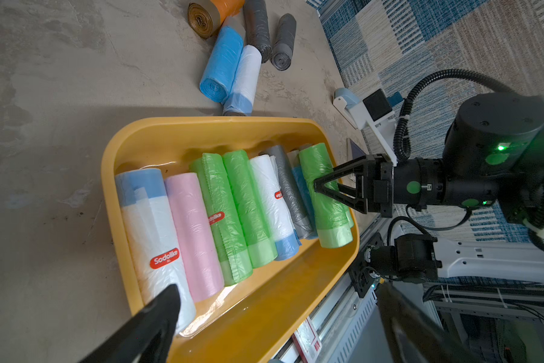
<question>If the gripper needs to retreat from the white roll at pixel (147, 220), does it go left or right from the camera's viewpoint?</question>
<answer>right</answer>
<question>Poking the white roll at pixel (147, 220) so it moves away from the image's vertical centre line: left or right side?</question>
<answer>right</answer>
